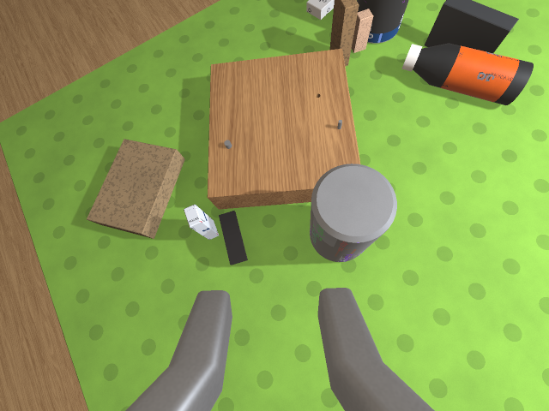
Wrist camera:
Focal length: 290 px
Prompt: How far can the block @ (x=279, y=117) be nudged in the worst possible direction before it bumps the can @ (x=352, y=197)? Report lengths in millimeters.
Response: approx. 9 mm

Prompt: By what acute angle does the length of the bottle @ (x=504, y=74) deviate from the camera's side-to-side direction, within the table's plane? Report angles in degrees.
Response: approx. 25 deg

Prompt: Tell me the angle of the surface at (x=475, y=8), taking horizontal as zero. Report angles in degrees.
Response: approx. 0 deg

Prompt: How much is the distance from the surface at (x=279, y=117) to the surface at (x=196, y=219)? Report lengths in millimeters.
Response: approx. 155 mm

